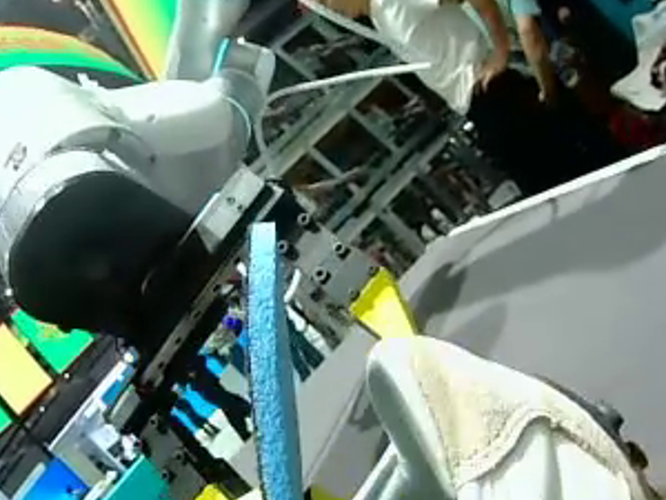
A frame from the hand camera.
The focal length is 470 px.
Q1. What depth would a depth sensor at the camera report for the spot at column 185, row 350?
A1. Somewhere near 198 mm.

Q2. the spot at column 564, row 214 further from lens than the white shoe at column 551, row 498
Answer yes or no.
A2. Yes.

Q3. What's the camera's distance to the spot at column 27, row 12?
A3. The depth is 3861 mm.

